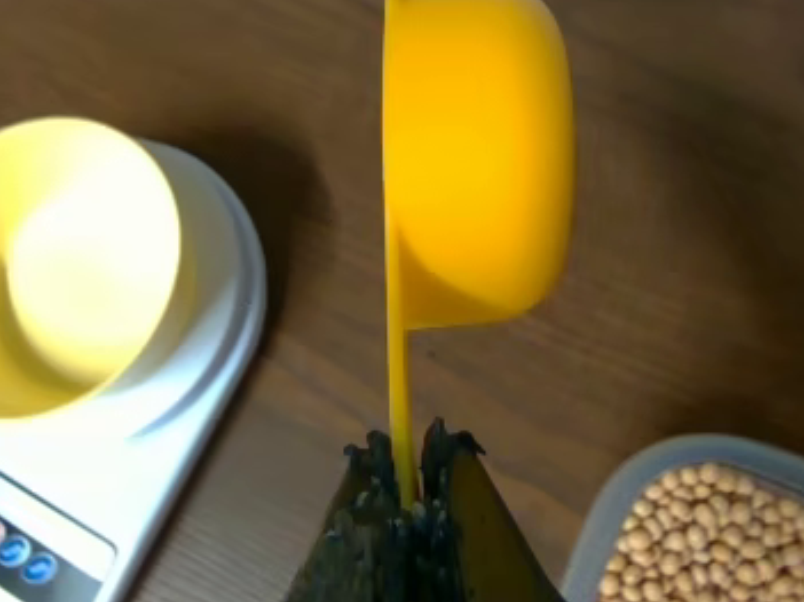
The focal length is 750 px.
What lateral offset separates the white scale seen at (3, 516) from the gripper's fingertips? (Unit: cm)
For the white scale seen at (3, 516): 16.5 centimeters left.

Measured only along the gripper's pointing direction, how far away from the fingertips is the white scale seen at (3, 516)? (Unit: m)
Around 0.162 meters forward.

